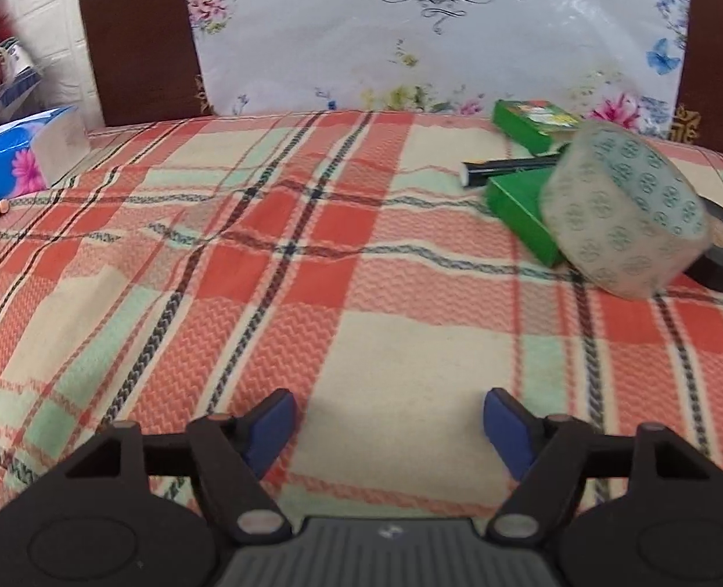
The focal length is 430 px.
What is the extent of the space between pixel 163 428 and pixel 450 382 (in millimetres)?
111

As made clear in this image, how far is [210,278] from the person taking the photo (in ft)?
0.674

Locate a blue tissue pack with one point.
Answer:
[14, 164]

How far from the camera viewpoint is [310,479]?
133mm

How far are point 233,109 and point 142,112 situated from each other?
0.397ft

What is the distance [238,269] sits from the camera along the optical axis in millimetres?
209

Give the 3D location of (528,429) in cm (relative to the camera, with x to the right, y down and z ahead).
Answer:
(4.3, 3.5, 10.2)

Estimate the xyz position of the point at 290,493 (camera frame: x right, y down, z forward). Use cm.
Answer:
(-2.4, 6.5, 12.9)

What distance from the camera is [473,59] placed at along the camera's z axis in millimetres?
323

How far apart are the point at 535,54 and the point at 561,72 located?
1.11 inches

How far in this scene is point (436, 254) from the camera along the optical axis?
207mm

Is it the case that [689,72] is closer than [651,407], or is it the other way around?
[651,407]

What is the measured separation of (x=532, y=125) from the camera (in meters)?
0.267

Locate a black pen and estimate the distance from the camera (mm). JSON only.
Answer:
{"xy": [499, 167], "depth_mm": 241}

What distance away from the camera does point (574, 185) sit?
168 millimetres

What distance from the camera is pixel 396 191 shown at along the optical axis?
248 millimetres

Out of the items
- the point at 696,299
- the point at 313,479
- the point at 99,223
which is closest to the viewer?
the point at 313,479

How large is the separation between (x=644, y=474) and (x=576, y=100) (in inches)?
14.18

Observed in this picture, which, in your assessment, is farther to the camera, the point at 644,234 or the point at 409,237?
the point at 409,237
